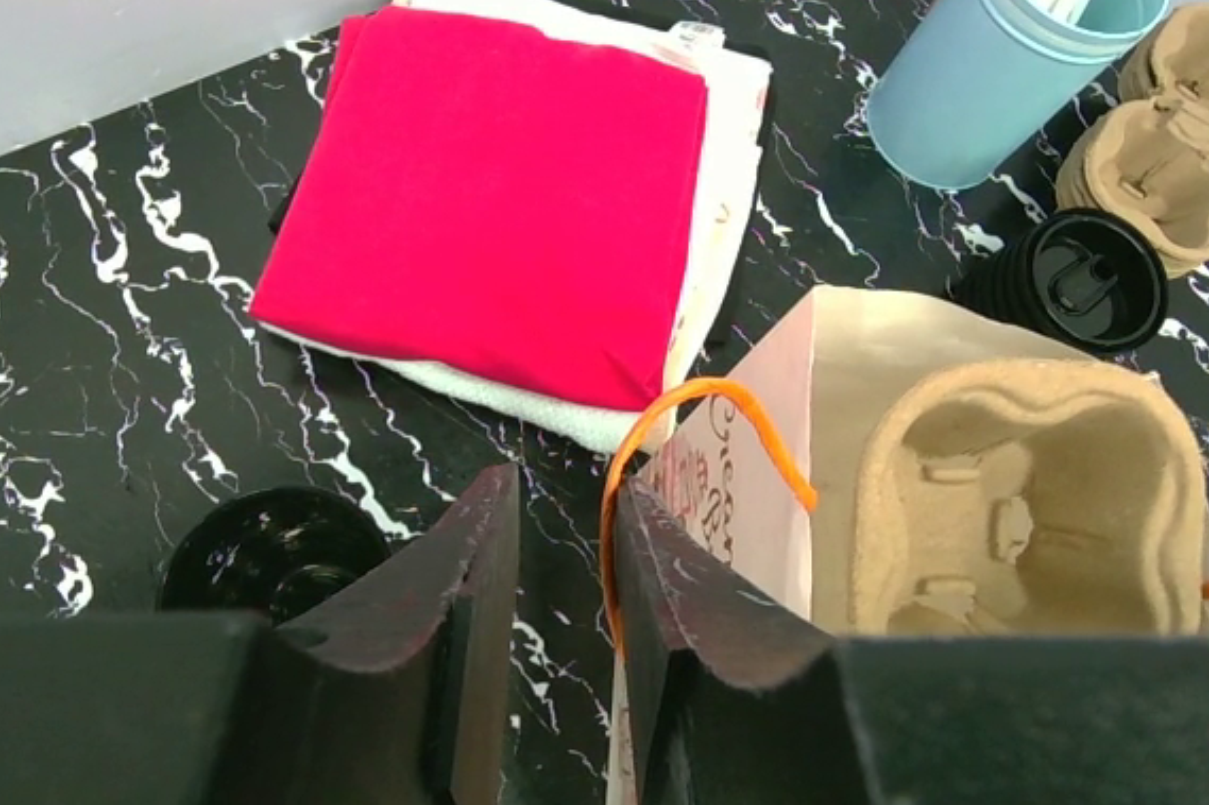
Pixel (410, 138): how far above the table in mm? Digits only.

57

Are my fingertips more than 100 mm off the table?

Yep

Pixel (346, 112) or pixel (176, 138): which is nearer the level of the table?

pixel (176, 138)

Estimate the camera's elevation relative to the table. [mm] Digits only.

476

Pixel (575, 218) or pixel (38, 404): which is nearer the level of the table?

pixel (38, 404)

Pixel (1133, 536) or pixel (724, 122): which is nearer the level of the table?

pixel (724, 122)

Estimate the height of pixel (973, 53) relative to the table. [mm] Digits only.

108

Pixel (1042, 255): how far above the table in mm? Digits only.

73

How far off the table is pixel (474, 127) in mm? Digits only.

57

